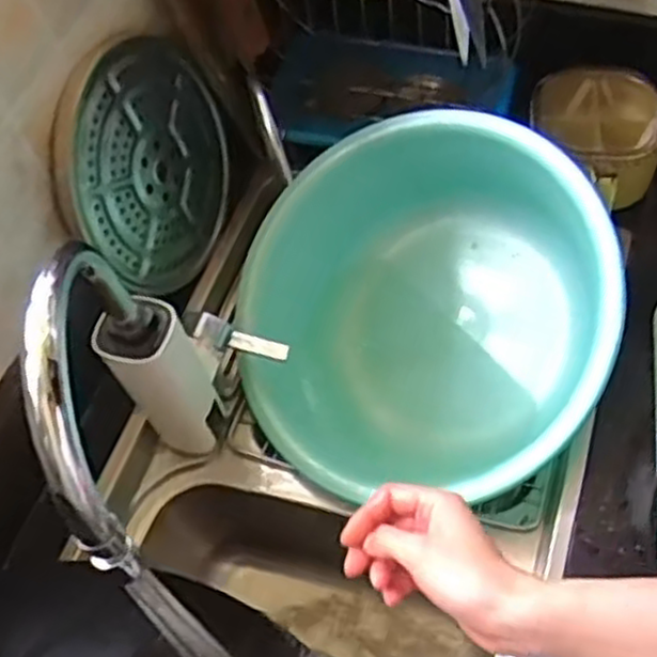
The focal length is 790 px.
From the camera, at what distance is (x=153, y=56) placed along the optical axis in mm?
758

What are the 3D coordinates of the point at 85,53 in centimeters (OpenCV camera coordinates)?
(-18.9, -21.8, 68.0)

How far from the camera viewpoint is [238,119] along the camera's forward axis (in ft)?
2.920

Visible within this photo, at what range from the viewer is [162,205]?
796mm

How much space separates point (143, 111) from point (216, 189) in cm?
12.9

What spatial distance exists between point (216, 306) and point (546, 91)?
1.479 feet

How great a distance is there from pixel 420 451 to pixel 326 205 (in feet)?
0.913

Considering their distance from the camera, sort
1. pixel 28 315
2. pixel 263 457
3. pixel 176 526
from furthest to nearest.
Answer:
1. pixel 176 526
2. pixel 263 457
3. pixel 28 315

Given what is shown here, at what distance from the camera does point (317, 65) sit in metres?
0.950

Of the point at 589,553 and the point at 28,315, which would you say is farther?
the point at 589,553

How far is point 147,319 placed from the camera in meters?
0.622

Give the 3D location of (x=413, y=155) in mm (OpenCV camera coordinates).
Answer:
(88, -172, 795)

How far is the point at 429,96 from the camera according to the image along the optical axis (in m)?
0.883

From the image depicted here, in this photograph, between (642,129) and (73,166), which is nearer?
(73,166)

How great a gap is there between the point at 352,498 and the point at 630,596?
1.133 ft

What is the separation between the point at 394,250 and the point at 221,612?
41.8 cm

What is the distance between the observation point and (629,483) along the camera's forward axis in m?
0.687

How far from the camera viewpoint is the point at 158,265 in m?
0.802

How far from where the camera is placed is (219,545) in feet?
2.944

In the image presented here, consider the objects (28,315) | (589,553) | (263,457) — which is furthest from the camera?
(263,457)

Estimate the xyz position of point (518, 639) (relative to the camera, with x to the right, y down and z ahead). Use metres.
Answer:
(0.111, 0.182, 0.443)

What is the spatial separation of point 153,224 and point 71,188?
9.5cm

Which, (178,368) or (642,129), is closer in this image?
(178,368)
